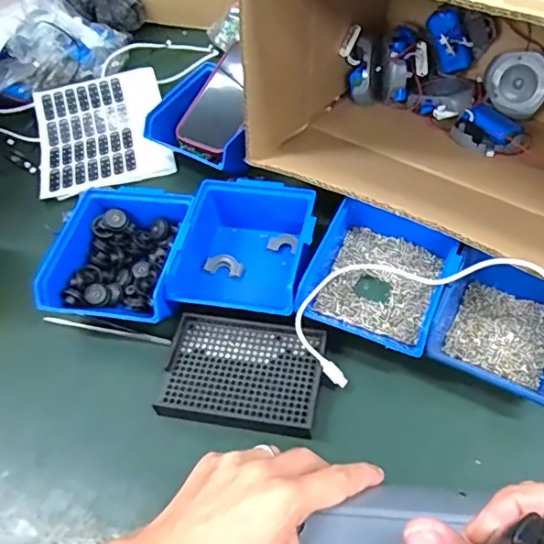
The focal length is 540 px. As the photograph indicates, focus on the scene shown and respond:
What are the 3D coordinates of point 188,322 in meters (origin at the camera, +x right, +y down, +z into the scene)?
(-0.077, 0.047, 0.511)

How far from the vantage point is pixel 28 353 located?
532mm

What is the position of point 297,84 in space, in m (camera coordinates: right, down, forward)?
(0.027, -0.202, 0.569)

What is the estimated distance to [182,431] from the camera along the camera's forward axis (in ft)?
1.537

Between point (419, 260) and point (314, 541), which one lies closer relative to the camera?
point (314, 541)

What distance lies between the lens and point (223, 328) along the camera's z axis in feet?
1.661

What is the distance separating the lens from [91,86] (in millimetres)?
736

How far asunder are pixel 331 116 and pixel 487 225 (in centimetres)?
24.4

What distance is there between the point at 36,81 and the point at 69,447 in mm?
504

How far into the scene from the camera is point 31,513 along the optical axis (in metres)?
0.451

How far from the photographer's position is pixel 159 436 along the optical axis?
1.534ft

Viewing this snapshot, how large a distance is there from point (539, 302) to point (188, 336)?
0.328m

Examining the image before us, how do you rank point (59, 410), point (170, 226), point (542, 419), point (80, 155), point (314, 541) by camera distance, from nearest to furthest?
1. point (314, 541)
2. point (542, 419)
3. point (59, 410)
4. point (170, 226)
5. point (80, 155)

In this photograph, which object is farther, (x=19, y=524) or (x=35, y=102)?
(x=35, y=102)

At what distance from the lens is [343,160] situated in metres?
0.552

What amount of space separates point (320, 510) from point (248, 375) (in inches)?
6.39

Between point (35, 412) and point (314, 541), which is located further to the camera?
point (35, 412)

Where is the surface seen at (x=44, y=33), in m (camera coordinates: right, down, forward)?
(-0.291, -0.307, 0.701)

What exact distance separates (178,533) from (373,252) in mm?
302

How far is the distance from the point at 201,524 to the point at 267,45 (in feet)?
1.295

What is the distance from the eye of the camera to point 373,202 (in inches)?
19.19

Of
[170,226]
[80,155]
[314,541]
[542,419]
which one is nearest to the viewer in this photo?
[314,541]

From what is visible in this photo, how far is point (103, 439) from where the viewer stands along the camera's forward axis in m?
0.475
